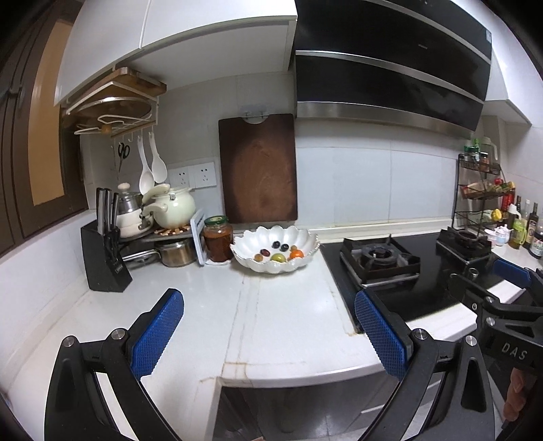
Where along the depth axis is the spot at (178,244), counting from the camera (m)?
0.647
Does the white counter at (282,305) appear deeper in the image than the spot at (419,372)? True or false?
true
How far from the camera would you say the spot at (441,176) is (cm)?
71.1
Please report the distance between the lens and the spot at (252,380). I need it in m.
0.288
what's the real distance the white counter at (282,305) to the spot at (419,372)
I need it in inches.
17.7
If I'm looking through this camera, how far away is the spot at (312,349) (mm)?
338
